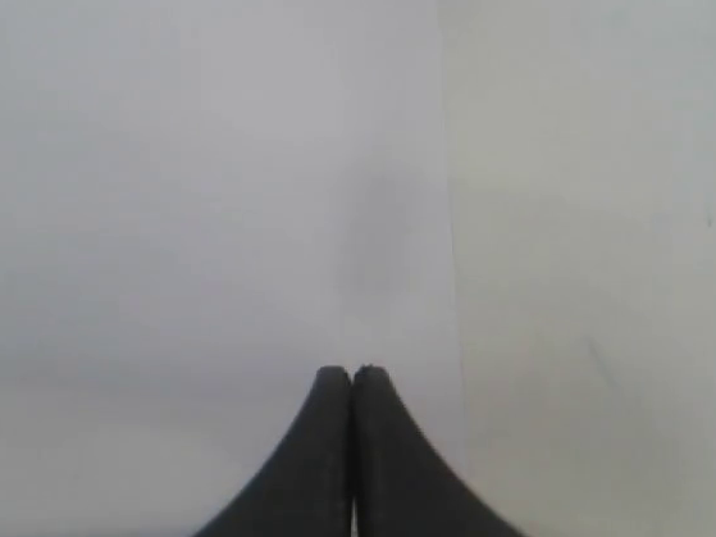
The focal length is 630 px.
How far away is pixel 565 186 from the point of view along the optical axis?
0.492 feet

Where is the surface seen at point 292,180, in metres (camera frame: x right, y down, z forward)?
(-0.015, -0.020, 0.144)

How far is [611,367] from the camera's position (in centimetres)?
15.0

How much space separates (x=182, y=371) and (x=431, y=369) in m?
0.06

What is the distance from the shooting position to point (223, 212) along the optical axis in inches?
5.61

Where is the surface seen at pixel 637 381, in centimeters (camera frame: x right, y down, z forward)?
(6.5, 2.6, 15.0)

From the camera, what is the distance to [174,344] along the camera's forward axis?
140 millimetres

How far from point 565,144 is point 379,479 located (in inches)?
3.97

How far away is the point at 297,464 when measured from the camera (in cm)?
8.3

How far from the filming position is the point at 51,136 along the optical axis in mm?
140

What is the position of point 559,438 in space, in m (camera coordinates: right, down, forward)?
(0.046, 0.039, 0.148)

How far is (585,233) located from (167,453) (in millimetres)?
107

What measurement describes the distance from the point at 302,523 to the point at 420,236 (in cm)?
8.7

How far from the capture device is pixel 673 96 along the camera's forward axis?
0.501ft

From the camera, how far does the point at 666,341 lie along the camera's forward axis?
0.15m

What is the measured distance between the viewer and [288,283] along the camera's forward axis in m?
0.14

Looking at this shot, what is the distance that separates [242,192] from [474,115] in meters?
0.06

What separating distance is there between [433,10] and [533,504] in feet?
0.38
